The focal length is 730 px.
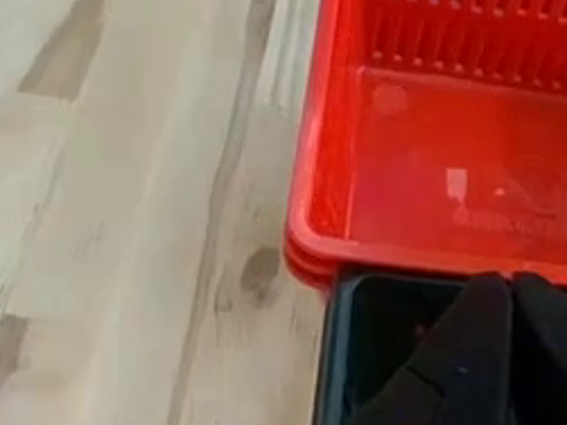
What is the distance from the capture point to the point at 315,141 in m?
0.168

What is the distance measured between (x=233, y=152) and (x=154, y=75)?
0.070 m

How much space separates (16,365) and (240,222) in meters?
0.120

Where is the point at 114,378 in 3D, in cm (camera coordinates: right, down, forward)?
(-7.3, 7.4, 36.0)

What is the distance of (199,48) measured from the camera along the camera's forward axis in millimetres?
463

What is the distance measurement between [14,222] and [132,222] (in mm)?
55

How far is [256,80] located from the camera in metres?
0.452

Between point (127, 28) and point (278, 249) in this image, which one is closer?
point (278, 249)

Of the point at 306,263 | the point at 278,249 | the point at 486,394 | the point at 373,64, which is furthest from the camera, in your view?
the point at 278,249

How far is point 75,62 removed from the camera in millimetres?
452

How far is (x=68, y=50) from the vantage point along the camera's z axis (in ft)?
1.495

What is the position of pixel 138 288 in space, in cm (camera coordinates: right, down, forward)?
(-6.7, 3.6, 38.2)

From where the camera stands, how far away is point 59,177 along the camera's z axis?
0.413 metres

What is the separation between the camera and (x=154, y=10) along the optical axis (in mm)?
476

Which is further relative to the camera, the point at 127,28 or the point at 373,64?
the point at 127,28

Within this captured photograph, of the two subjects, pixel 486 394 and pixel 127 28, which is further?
pixel 127 28

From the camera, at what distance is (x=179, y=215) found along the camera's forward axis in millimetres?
404

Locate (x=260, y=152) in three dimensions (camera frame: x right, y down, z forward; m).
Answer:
(-0.011, -0.034, 0.426)

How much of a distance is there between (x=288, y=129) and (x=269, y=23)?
8.5 cm

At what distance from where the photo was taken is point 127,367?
0.363 metres

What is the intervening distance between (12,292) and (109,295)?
0.140 ft

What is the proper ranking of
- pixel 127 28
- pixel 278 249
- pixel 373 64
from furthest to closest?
pixel 127 28
pixel 278 249
pixel 373 64
